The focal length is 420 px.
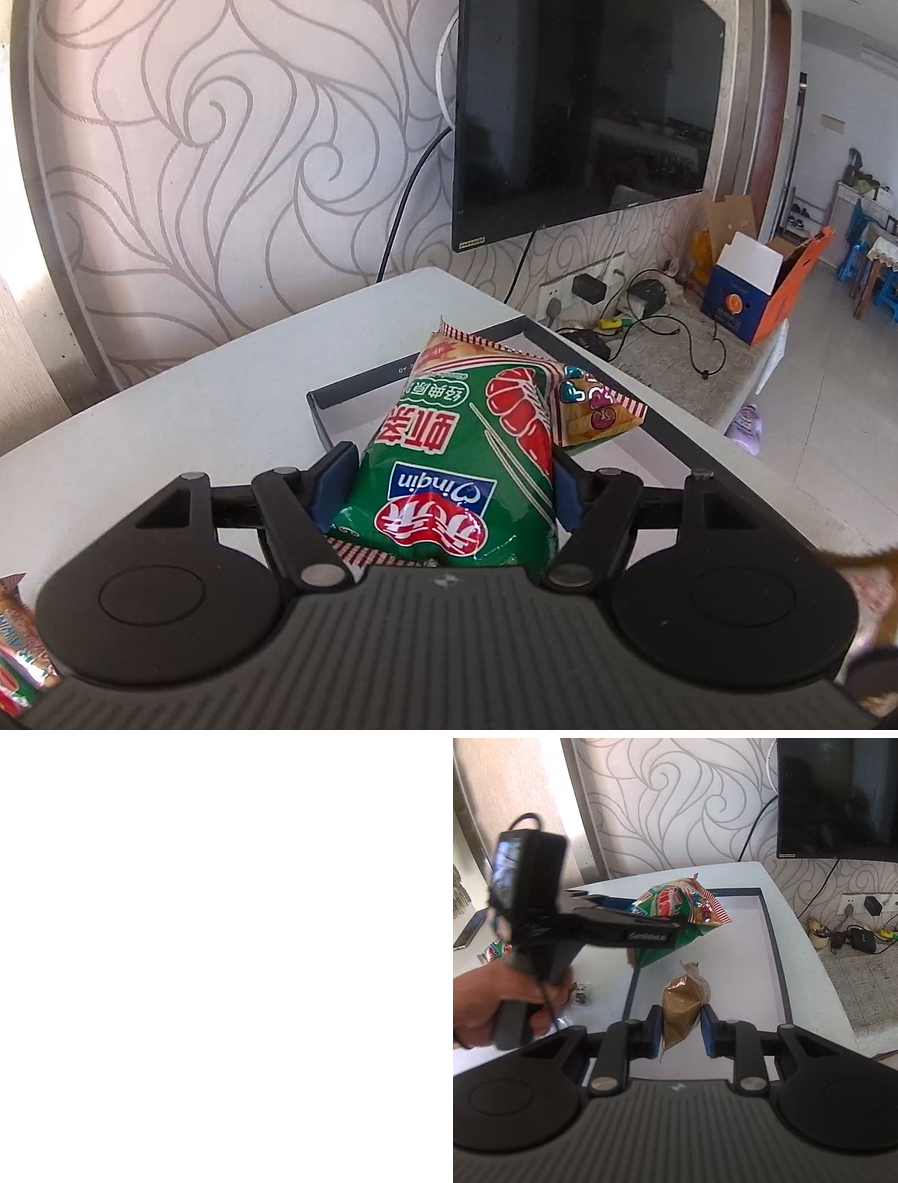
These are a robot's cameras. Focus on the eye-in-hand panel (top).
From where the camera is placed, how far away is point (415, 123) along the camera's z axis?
0.480m

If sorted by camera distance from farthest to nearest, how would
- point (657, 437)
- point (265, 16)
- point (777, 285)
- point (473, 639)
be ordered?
point (777, 285) → point (265, 16) → point (657, 437) → point (473, 639)

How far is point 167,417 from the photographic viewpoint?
274mm

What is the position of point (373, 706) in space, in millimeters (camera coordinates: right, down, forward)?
(-9, 40, 35)

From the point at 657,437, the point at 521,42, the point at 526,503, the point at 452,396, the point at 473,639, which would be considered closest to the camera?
the point at 473,639

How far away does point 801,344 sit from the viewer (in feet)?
6.192

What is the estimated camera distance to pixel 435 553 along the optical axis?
0.106m

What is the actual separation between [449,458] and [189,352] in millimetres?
443

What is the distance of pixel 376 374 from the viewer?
0.863 feet

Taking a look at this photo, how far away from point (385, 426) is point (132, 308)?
15.79 inches

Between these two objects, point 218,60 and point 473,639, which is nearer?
point 473,639

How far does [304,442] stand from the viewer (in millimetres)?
266

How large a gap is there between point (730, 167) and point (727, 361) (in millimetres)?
908

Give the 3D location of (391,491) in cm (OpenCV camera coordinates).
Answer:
(-1.7, 4.0, 11.8)

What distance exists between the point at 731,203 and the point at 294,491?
59.32 inches

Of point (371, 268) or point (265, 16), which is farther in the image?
point (371, 268)

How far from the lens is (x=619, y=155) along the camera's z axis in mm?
650

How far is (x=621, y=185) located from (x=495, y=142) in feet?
1.180

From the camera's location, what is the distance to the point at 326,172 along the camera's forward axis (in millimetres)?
443

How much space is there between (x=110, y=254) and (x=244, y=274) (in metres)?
0.165

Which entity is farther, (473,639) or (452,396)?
(452,396)

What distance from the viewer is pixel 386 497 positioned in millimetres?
118

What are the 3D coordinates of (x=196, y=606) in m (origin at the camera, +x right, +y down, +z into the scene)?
(-0.038, 0.038, 0.047)
